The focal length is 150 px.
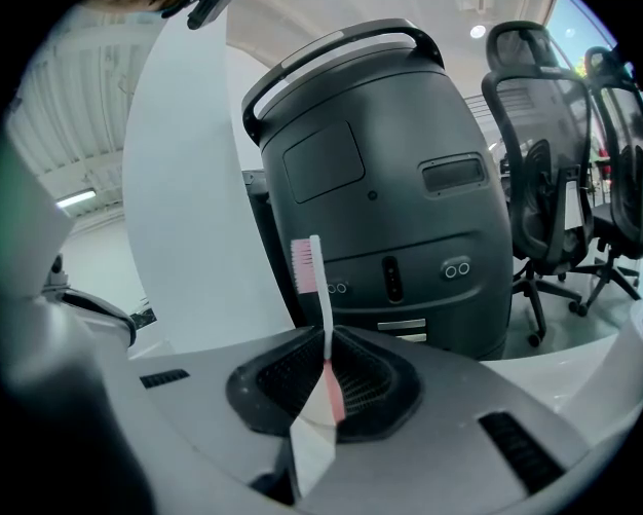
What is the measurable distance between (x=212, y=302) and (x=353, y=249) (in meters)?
0.280

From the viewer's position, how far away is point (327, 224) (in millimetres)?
301

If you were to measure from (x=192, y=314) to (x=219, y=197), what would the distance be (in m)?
0.221

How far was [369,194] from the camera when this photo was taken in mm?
249

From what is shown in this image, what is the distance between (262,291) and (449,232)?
37.8 centimetres

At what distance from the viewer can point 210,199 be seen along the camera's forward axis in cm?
25.3

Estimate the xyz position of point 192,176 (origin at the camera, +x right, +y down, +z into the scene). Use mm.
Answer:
(-246, -151, 225)

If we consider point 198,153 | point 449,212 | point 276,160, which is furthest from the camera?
point 276,160

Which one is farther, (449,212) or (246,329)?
(246,329)

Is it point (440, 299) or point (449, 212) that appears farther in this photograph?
point (440, 299)

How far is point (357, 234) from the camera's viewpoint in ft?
0.915

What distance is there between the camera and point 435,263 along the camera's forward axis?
23.5 centimetres

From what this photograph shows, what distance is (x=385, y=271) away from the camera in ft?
0.905

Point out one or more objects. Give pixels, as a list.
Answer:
- toothbrush (326, 322)

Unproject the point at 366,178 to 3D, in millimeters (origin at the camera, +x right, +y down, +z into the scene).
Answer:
(76, -136, 243)

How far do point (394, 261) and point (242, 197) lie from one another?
0.337 meters

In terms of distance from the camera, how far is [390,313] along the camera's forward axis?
0.955 feet

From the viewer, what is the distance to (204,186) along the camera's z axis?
0.245 m
